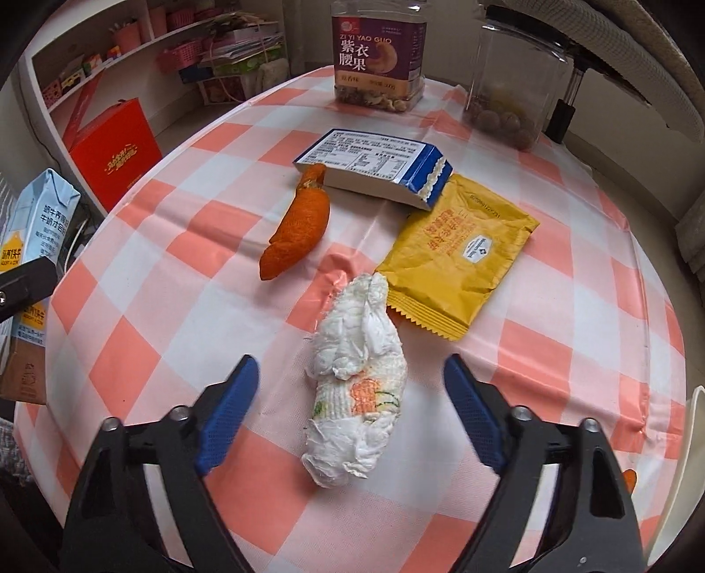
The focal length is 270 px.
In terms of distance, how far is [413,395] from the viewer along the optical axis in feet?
0.396

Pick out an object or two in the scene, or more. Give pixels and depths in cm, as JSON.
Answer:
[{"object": "blue-white box", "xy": [375, 167], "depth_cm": 16.5}, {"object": "orange peel", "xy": [300, 228], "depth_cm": 14.1}, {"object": "checked tablecloth", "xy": [573, 353], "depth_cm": 12.5}, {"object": "crumpled tissue", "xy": [357, 388], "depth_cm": 9.8}, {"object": "yellow sachet", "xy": [458, 251], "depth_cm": 15.3}]

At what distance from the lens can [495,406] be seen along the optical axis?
7.6 cm

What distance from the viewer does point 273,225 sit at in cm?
17.2

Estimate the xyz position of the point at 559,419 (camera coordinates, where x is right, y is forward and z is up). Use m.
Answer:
(0.118, 0.107, -0.075)

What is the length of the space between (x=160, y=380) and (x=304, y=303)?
0.097 meters

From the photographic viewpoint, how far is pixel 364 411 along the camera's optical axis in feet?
0.307

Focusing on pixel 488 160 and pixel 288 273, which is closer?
pixel 288 273

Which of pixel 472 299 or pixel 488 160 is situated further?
pixel 488 160

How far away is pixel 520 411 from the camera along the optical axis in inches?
2.72

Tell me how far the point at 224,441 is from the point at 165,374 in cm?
8.1

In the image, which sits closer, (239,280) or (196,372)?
(196,372)

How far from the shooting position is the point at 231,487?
0.311 ft

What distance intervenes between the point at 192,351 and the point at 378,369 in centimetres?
10.2

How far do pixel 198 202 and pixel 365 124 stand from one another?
0.579 ft

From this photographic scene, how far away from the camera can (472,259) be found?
0.487 ft

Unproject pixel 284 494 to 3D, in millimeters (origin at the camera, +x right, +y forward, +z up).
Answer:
(-31, 96, -95)

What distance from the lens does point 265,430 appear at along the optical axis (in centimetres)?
11.1
